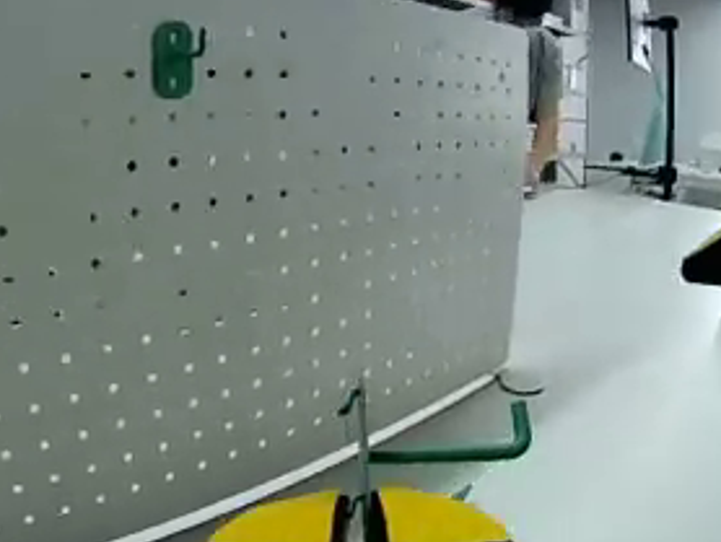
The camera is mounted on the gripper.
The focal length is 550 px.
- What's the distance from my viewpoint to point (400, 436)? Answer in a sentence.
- It's 48.0 cm away.
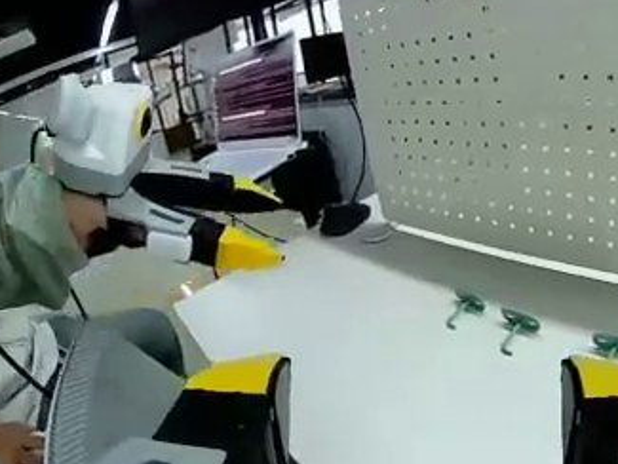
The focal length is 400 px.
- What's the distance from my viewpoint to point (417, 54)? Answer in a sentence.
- It's 43.7 cm away.
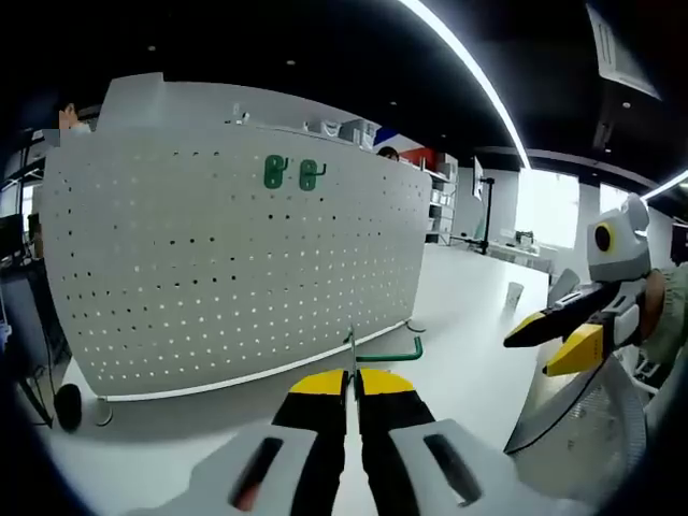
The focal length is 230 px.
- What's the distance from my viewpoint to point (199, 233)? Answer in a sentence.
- It's 22.3 cm away.
